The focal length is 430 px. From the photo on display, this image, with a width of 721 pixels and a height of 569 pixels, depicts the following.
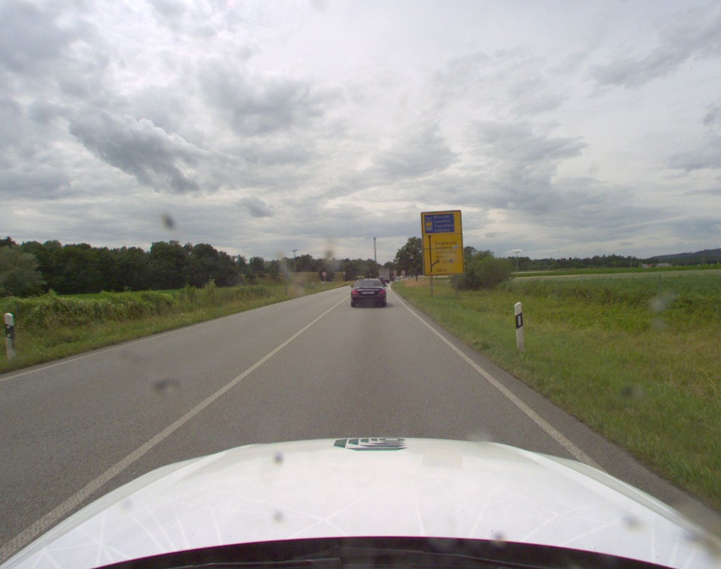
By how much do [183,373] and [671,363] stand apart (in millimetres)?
8349

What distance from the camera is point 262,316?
1847 centimetres

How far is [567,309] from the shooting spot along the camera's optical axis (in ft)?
56.7

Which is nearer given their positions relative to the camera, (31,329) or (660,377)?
(660,377)

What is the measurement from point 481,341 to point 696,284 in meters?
27.6

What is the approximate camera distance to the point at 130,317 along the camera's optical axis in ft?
55.2

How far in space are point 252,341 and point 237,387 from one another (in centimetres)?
474

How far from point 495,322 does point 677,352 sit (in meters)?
5.99

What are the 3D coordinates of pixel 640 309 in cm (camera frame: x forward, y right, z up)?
(1513, 981, -85)

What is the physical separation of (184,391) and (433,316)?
1112 cm

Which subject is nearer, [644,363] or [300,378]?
[300,378]

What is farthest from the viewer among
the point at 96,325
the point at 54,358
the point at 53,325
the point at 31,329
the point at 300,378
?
the point at 96,325

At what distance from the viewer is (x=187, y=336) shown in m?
12.3

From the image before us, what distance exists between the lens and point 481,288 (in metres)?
38.6

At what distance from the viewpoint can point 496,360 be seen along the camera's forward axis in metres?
7.60

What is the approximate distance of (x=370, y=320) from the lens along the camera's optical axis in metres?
15.7

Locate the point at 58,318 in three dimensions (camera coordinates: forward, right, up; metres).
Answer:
(15.19, -10.52, -1.16)

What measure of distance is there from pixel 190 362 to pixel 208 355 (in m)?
0.65

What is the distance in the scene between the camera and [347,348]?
9.42 metres

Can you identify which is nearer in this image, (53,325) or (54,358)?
(54,358)

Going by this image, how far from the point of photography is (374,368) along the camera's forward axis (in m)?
7.40

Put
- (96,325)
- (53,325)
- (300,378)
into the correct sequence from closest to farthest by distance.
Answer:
1. (300,378)
2. (53,325)
3. (96,325)

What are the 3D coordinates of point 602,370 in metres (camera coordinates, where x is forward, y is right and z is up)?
(6.94, 3.88, -1.36)
